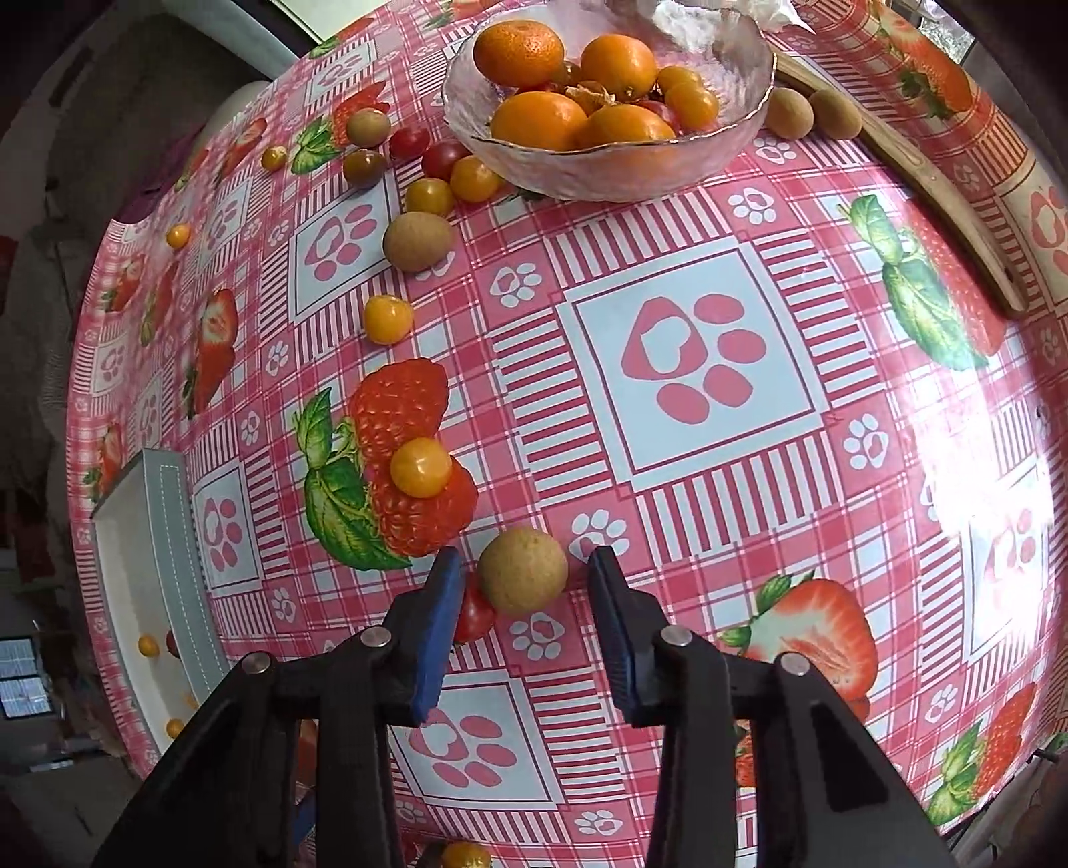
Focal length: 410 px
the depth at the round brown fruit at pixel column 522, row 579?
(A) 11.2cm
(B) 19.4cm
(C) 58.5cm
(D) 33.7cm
A
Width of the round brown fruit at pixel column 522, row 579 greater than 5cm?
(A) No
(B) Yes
A
